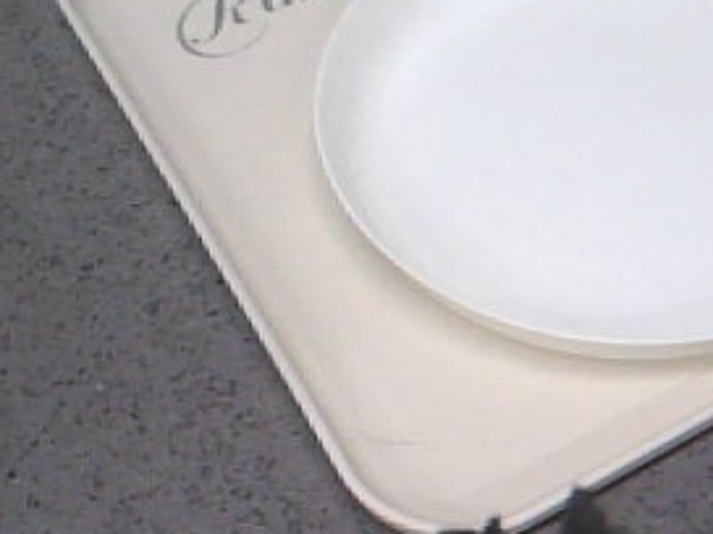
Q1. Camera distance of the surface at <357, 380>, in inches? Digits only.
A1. 13.4

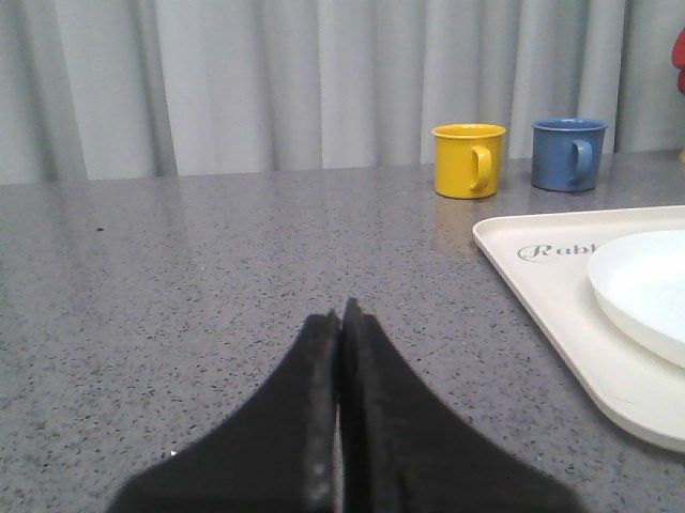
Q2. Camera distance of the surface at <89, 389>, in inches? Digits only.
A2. 10.7

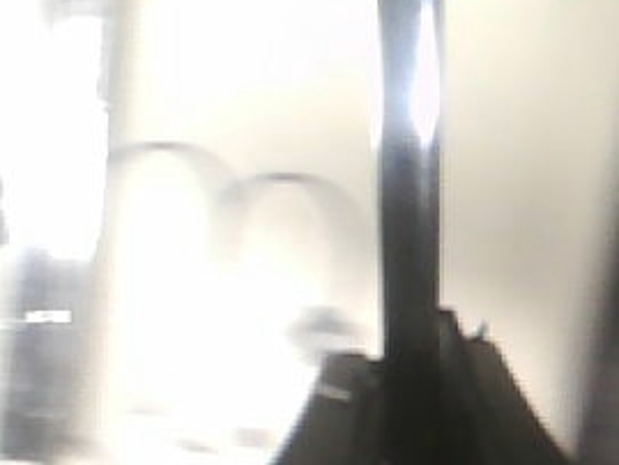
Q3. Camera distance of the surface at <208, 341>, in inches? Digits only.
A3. 8.1

